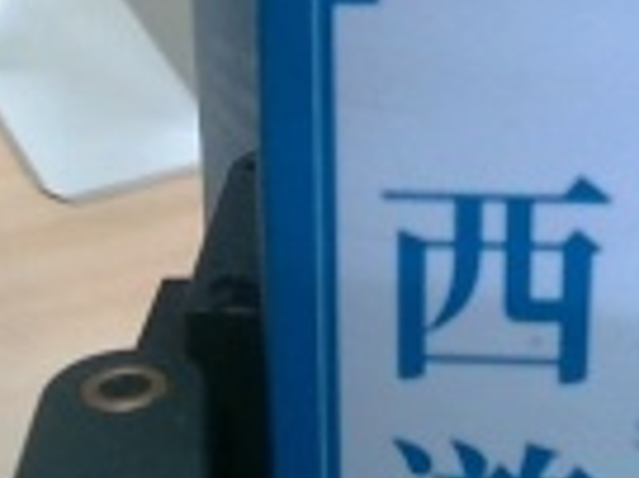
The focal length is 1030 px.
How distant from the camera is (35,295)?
0.345m

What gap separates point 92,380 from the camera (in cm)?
8.0

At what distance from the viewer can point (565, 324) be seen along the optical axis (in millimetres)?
65

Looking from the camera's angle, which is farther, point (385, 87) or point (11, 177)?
point (11, 177)

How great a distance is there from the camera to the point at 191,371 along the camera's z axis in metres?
0.082

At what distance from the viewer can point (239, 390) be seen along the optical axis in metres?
0.083

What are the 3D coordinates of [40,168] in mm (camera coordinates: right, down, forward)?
(-100, -26, 374)

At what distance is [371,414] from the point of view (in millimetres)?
68

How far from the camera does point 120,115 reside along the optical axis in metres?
0.409

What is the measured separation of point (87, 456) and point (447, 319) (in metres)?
0.026

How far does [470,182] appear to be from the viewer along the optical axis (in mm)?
62

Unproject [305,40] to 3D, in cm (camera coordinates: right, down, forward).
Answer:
(-0.1, -1.2, 6.1)

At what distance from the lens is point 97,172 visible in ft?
1.265

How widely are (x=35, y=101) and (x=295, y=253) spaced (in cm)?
34.6

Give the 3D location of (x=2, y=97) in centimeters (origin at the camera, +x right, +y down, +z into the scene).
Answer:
(-11.8, -5.4, 38.6)

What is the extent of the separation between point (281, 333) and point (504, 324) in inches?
0.57

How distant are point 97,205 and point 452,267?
0.327m

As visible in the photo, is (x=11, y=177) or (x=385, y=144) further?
(x=11, y=177)
